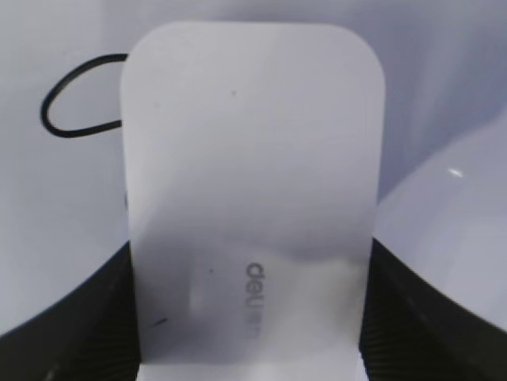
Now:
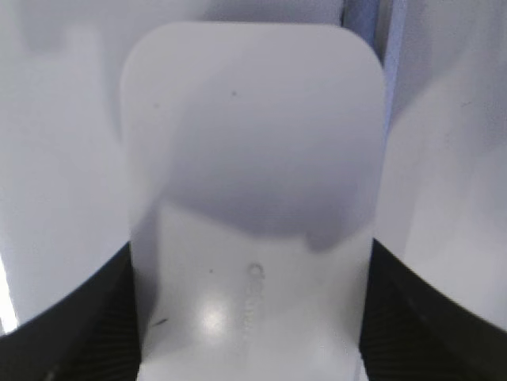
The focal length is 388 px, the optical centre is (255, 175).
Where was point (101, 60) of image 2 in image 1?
out of view
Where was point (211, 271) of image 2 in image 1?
moved
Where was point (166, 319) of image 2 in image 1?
moved
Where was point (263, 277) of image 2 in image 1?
moved
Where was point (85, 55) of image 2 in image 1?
out of view
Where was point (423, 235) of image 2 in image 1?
out of view
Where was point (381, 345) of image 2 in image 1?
on the gripper
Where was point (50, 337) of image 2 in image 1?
on the gripper
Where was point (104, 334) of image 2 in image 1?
on the gripper
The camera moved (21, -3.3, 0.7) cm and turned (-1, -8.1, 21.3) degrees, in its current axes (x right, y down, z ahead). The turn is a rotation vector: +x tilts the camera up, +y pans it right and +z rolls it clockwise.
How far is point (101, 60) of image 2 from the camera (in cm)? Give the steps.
Same point in image 1: out of view, so can't triangulate
Depth ≈ 11.3 cm
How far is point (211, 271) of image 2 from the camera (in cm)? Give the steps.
Same point in image 1: it moved, so can't triangulate
Depth ≈ 9.7 cm
